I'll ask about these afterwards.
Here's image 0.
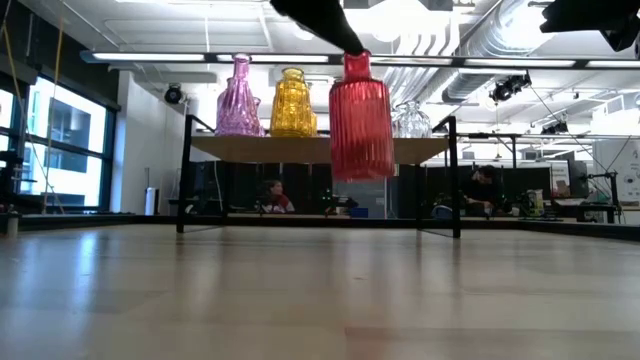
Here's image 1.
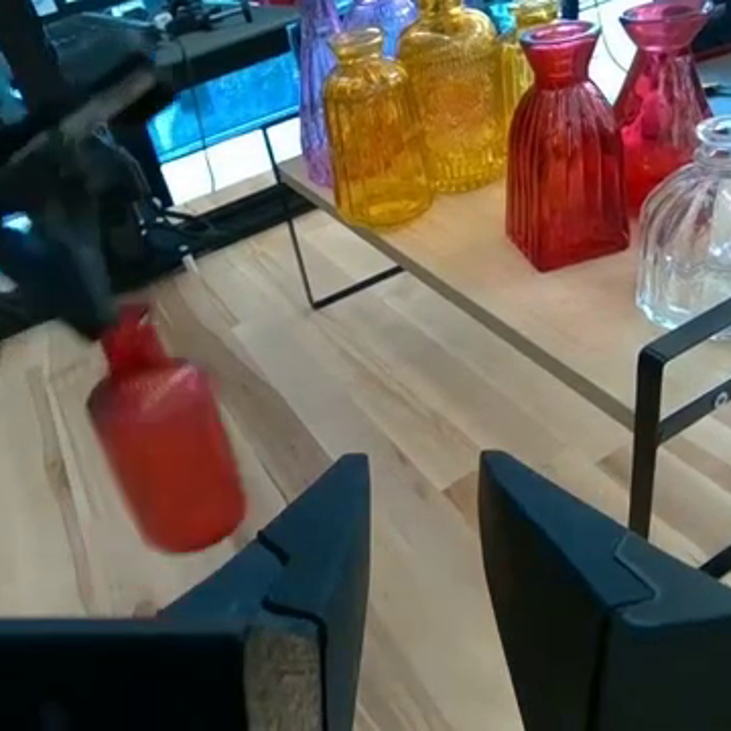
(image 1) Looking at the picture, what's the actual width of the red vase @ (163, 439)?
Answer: 57 mm
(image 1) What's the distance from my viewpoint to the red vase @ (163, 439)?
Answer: 308 mm
